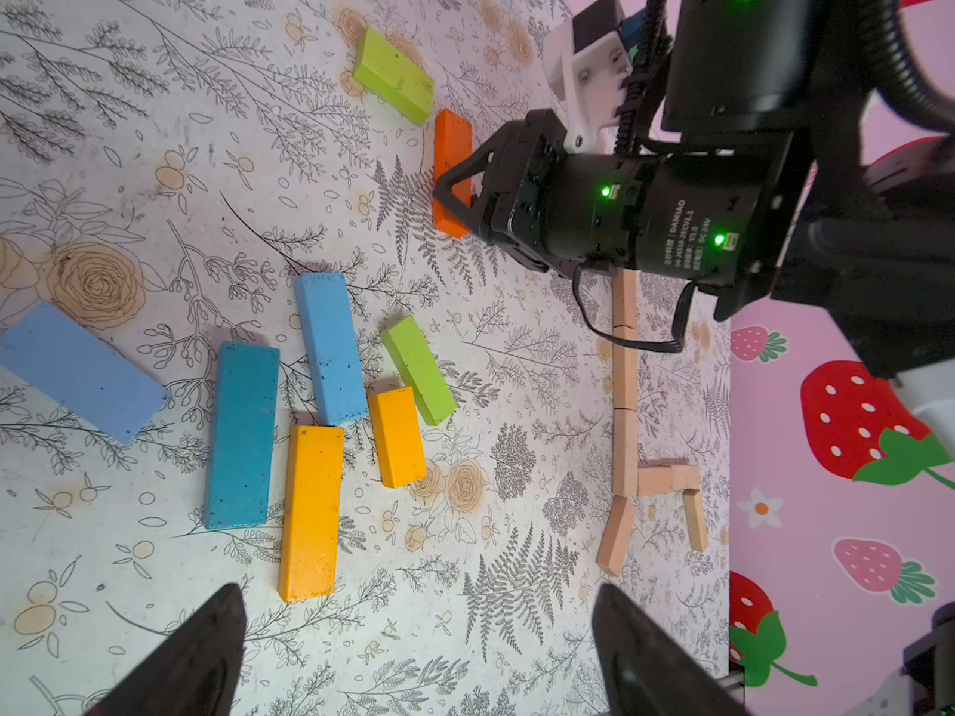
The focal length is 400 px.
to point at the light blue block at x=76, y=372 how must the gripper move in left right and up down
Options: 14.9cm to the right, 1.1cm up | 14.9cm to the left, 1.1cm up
14.9cm to the left, 1.1cm up
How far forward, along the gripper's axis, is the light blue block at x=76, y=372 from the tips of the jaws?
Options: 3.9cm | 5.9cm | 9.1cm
9.1cm
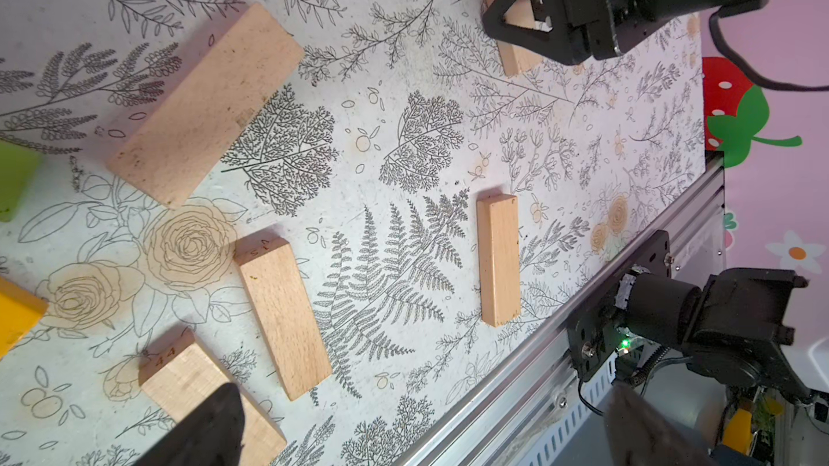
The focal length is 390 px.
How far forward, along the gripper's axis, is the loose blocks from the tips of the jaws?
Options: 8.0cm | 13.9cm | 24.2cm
8.0cm
